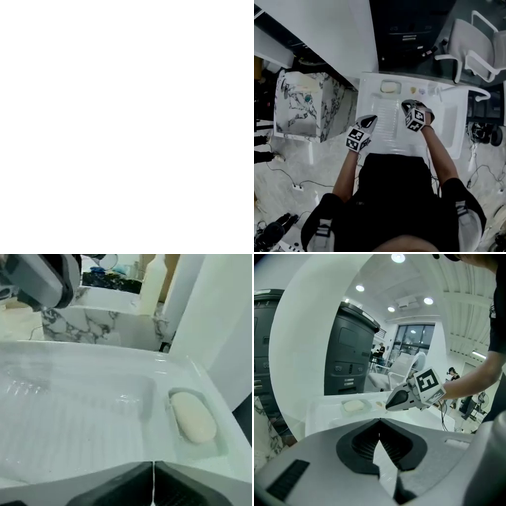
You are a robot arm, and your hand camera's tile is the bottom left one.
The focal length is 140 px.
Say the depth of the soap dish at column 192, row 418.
It's about 203 mm away.
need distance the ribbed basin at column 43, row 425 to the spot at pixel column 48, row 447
approx 36 mm
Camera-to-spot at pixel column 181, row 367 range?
Roughly 301 mm.
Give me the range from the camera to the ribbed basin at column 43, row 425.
Approximately 213 mm.
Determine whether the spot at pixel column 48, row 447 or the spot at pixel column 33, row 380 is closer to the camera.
It looks like the spot at pixel column 48, row 447 is nearer.
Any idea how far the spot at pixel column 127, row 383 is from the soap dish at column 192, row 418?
They're about 143 mm apart.
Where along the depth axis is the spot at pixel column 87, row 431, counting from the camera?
Roughly 226 mm from the viewpoint.
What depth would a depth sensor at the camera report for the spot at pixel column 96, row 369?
Close to 290 mm.
